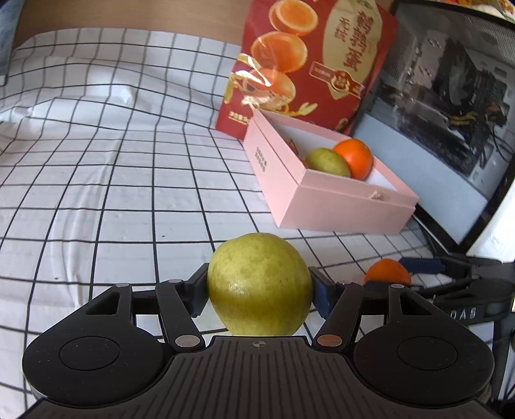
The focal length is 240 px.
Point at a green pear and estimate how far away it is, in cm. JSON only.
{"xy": [259, 284], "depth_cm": 10.3}
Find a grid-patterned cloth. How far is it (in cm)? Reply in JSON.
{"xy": [113, 161], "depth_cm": 24.0}
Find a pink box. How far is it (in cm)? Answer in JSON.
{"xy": [338, 206], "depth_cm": 23.7}
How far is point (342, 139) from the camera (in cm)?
41.0
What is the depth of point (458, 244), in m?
0.26
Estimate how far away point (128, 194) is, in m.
0.21
